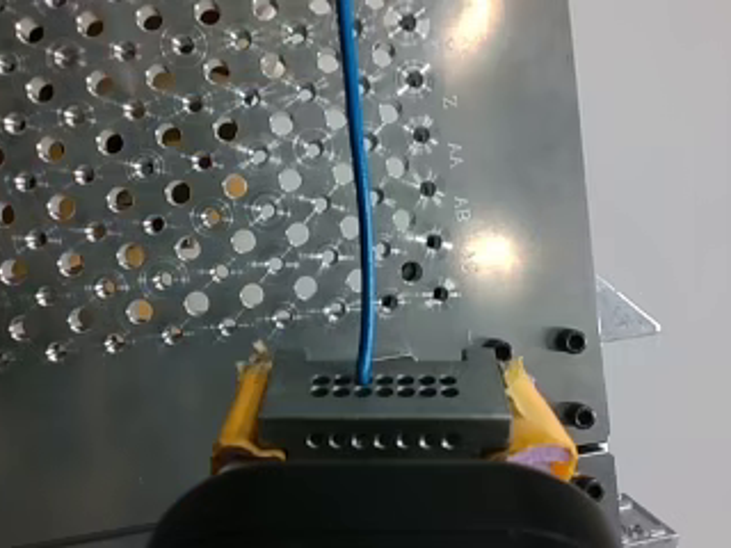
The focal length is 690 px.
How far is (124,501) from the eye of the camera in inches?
9.87

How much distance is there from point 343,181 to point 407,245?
0.110 ft

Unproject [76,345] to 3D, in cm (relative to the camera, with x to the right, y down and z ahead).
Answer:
(-10.3, 2.6, 24.6)

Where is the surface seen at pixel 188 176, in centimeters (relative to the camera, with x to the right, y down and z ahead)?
(-6.3, -3.5, 24.7)

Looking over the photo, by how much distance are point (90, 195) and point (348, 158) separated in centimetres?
9.2

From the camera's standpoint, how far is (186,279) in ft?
0.817

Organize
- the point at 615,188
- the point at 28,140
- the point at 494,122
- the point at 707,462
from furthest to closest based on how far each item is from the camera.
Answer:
the point at 707,462, the point at 615,188, the point at 494,122, the point at 28,140

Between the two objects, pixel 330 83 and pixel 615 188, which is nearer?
pixel 330 83

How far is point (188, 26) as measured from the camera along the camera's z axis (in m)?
0.244

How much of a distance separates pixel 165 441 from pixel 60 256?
0.076 meters

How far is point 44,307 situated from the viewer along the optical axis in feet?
0.799

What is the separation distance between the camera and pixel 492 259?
26.3 cm

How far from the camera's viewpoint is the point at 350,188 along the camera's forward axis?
25.4cm

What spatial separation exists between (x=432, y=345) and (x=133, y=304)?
111 mm

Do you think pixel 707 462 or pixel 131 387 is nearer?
pixel 131 387

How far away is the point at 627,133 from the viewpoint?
0.286 metres

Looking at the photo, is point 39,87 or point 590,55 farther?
point 590,55

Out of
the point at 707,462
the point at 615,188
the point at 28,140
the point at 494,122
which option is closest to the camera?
the point at 28,140

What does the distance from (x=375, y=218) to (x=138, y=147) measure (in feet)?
0.288

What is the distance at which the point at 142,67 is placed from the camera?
0.243m

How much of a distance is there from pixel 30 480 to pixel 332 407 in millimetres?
185

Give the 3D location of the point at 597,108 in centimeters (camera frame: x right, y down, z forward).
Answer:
(9.4, -6.7, 28.2)

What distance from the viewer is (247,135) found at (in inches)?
9.79
